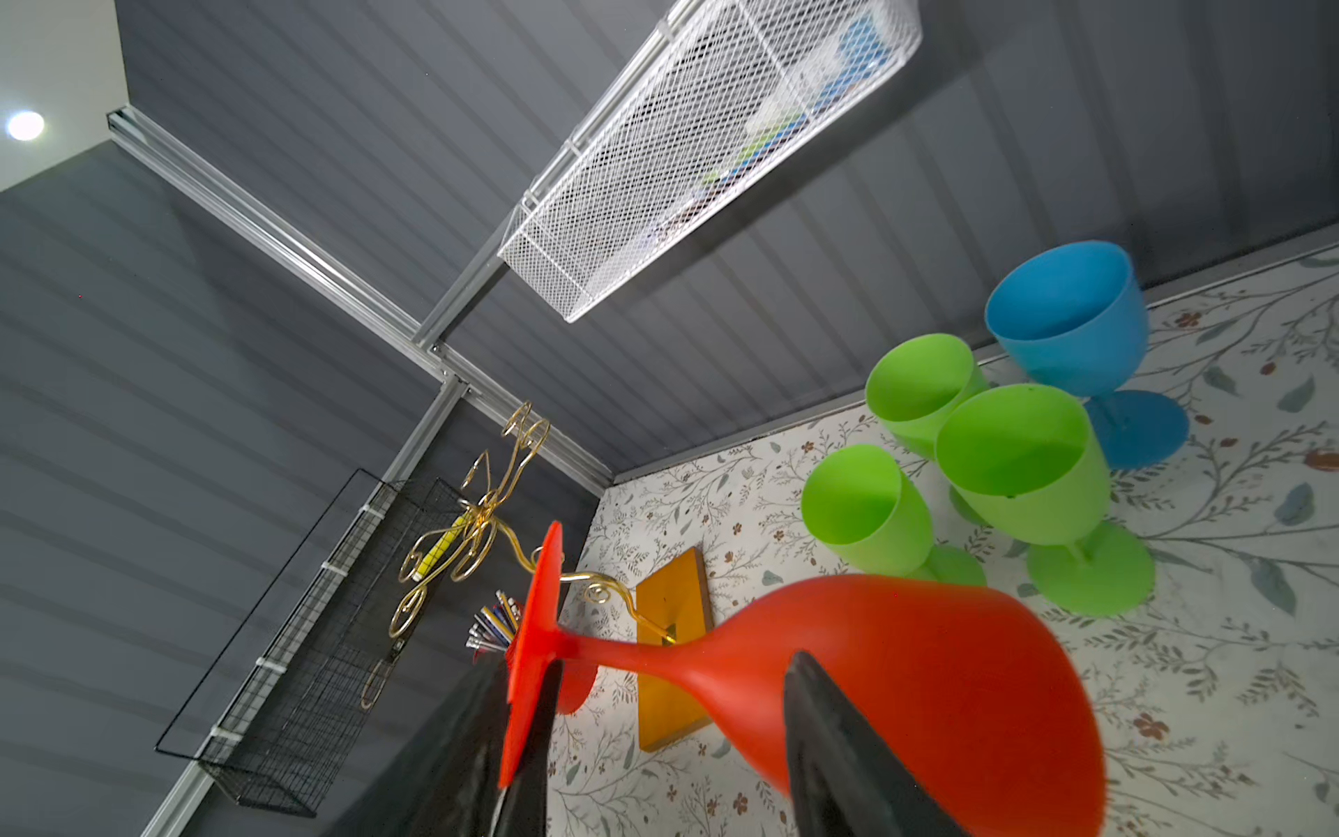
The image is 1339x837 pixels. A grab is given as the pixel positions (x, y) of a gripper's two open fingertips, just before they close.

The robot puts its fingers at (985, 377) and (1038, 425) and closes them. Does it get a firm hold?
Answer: No

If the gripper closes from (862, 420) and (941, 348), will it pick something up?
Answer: No

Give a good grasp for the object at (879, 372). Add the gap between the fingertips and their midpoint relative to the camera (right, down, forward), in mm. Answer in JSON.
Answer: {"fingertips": [[920, 464], [1011, 378]], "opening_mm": 87, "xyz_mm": [246, 10, 361]}

